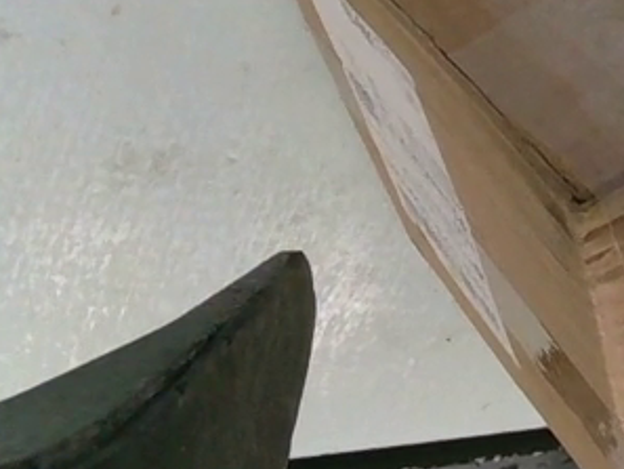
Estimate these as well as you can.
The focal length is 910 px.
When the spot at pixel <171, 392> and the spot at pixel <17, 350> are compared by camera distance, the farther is the spot at pixel <17, 350>.
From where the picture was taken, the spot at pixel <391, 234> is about 15 in away.
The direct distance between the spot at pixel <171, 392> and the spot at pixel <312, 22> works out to 8 in.
